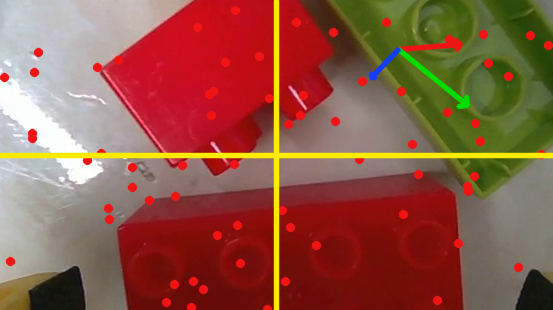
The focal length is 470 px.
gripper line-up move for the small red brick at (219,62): Left 0 inches, up 2 inches.
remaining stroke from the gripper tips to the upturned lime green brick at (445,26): 1 inch.
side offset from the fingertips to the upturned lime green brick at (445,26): Right 1 inch.
